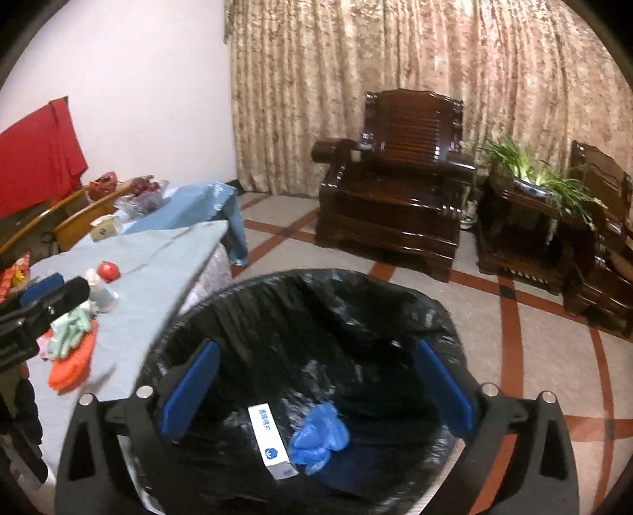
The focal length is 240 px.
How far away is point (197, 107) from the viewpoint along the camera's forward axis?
1791mm

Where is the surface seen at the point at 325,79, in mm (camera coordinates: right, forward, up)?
(70, 1616, 1634)

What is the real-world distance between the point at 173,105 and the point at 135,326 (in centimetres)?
226.9

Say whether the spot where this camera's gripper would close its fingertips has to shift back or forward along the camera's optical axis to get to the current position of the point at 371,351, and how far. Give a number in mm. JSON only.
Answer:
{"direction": "forward", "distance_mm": 183}

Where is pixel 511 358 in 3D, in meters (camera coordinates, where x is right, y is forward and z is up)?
(0.786, 0.697, -0.356)

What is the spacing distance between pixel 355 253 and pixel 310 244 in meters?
0.298

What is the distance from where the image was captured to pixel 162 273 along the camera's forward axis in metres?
0.416

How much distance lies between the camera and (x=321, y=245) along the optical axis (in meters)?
1.472

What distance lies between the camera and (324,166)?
2.096 metres

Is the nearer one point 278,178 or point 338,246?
point 338,246

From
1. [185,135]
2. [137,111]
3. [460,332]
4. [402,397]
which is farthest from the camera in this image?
[185,135]

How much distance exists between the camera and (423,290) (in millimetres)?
1090

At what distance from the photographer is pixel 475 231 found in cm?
149.2

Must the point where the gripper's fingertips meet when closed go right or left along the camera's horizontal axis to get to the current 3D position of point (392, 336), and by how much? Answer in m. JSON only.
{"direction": "right", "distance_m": 0.086}

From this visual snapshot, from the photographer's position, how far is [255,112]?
2061 mm

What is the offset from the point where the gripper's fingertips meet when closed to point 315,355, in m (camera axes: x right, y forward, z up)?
(-0.003, 0.231, -0.094)

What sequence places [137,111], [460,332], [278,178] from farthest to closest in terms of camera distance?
[278,178] → [137,111] → [460,332]

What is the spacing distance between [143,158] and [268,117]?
1243mm

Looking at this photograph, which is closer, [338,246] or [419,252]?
[419,252]

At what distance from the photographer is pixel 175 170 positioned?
73.19 inches

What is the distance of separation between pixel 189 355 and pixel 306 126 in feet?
7.205

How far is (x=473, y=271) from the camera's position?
3.888 ft

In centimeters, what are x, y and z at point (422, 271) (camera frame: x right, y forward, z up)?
(56.2, 120.8, -0.9)

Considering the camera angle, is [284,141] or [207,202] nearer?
[207,202]

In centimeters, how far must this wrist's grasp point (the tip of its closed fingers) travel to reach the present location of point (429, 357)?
6.1

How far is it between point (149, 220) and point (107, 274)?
1.334ft

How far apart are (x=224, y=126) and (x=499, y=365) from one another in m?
2.966
